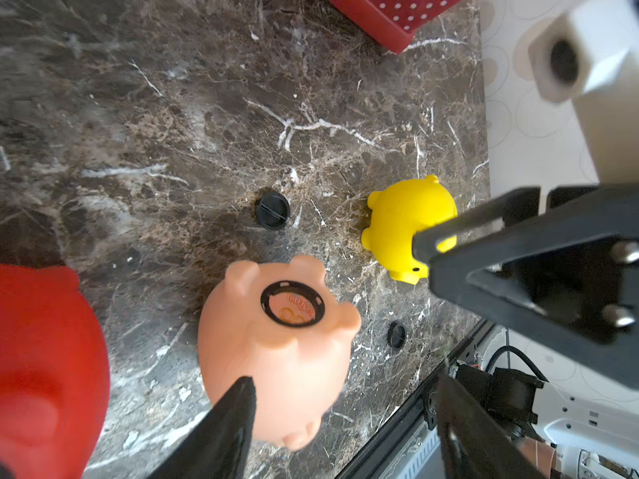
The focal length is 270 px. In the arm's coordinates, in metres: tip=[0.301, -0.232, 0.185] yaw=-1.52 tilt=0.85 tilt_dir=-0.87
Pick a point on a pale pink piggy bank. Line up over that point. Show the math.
Pale pink piggy bank: pixel (278, 331)
Going straight down, the gripper lands at: (257, 336)
Gap right in the picture: about 0.012 m
Gap up in the picture: about 0.000 m
Picture right, in the arm's axes = (cos(yaw), sin(yaw)) = (cos(-1.52), sin(-1.52)) = (0.051, -0.999)
Picture up, in the arm's axes = (-sin(yaw), cos(yaw)) = (0.999, 0.051)
Move = gap right * picture right + gap up * picture up = 0.012 * (0.051, -0.999) + 0.000 * (0.999, 0.051) = (0.001, -0.012) m
Target = tip + move = (0.301, -0.232) + (0.001, -0.012) = (0.302, -0.244) m
Distance to move = sqrt(0.001^2 + (-0.012)^2) = 0.012 m
Lined up already (within 0.02 m)? 0.012 < 0.02, so yes
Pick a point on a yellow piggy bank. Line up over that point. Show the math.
Yellow piggy bank: pixel (413, 205)
Going straight down, the gripper lands at: (257, 336)
Gap right in the picture: about 0.189 m
Gap up in the picture: about 0.086 m
Picture right, in the arm's axes = (cos(yaw), sin(yaw)) = (cos(-1.52), sin(-1.52)) = (0.051, -0.999)
Picture up, in the arm's axes = (-sin(yaw), cos(yaw)) = (0.999, 0.051)
Move = gap right * picture right + gap up * picture up = 0.189 * (0.051, -0.999) + 0.086 * (0.999, 0.051) = (0.096, -0.184) m
Target = tip + move = (0.301, -0.232) + (0.096, -0.184) = (0.397, -0.416) m
Distance to move = sqrt(0.096^2 + (-0.184)^2) = 0.208 m
Lined up already (within 0.02 m)? 0.208 >= 0.02, so no
